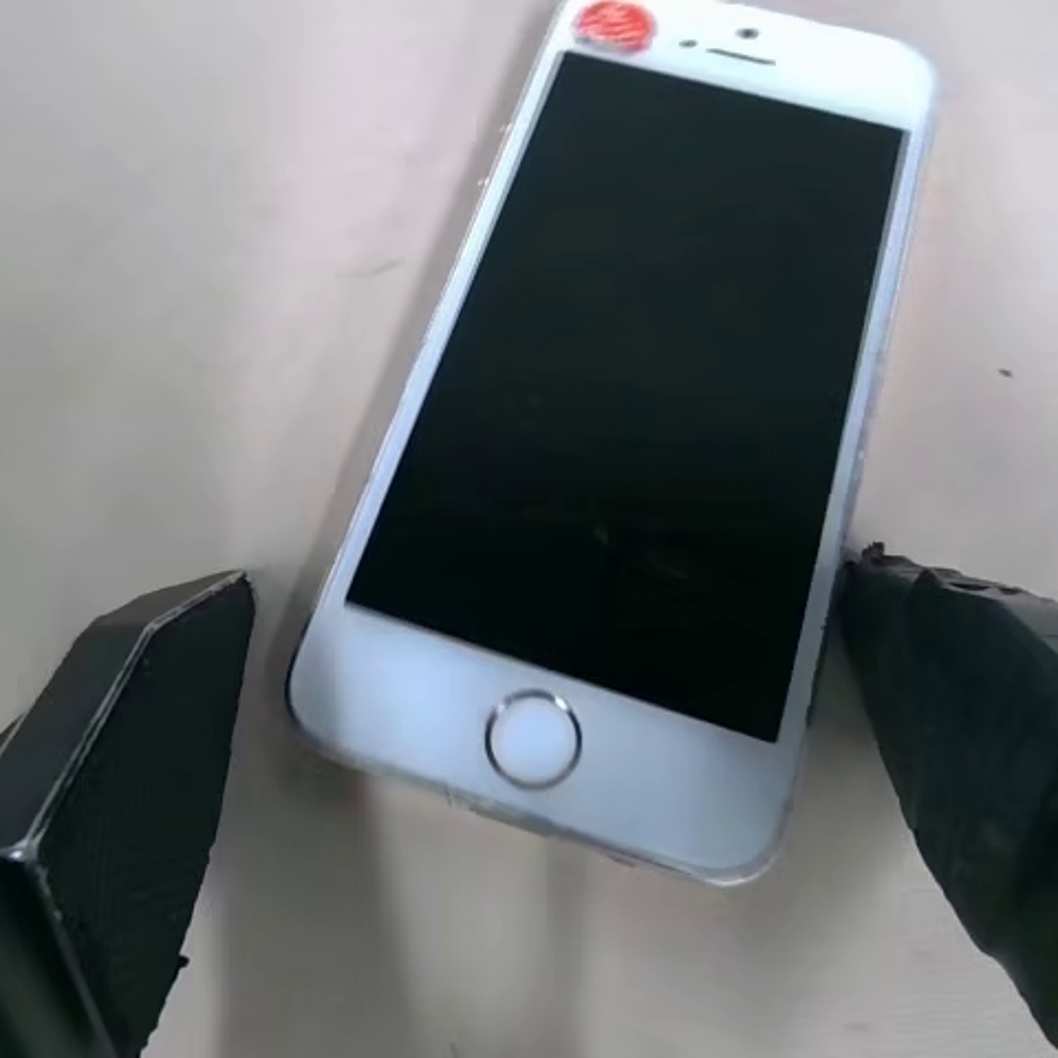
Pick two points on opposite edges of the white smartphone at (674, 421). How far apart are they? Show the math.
True span: about 5.1 cm
Endpoints: (422, 342), (853, 478)
Apparent span = sqrt((853 - 422)^2 + (478 - 342)^2) = 452 px
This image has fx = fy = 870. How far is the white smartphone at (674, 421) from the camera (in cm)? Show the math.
Distance = focal length * true span / apparent span = 870 * 5.1 / 452 = 9.8 cm
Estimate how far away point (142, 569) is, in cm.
10.4
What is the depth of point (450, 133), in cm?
12.3
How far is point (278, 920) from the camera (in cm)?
9.2
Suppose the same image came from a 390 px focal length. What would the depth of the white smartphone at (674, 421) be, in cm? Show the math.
Distance = focal length * true span / apparent span = 390 * 5.1 / 452 = 4.4 cm
